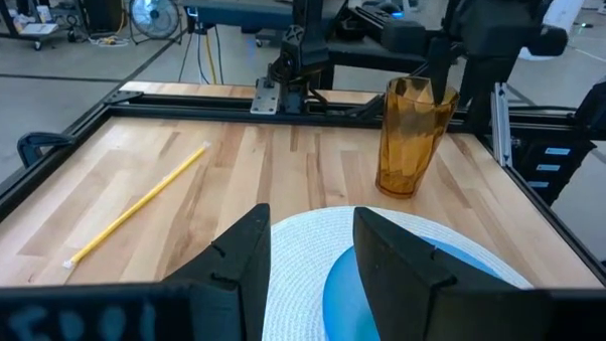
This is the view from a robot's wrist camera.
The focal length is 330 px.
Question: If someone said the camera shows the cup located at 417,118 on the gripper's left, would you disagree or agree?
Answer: disagree

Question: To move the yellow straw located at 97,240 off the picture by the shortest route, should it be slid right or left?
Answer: left

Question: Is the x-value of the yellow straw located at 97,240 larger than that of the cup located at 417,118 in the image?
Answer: no

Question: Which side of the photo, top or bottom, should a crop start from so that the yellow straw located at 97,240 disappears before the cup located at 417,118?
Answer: bottom

